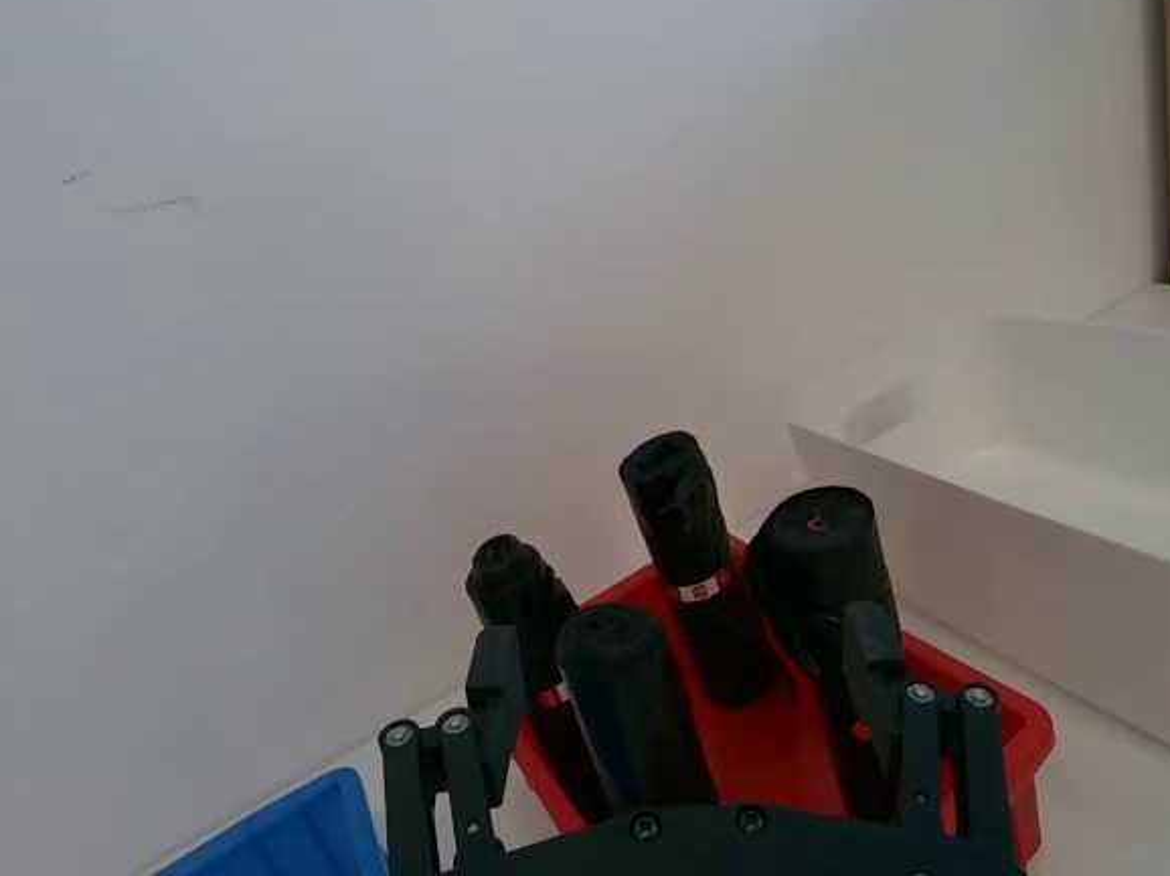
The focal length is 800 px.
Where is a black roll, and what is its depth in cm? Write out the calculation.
Location: (616, 662)
Endpoints: (584, 729), (685, 693)
Size in the image = √((685 − 584)² + (729 − 693)²) = 107 px
Actual size ≈ 3.8 cm
Depth = focal length × actual size ÷ size in the image = 800 × 3.8 ÷ 107 = 28.4 cm
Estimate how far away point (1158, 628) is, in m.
0.32
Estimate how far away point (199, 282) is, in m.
0.43
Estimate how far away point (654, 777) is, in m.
0.28
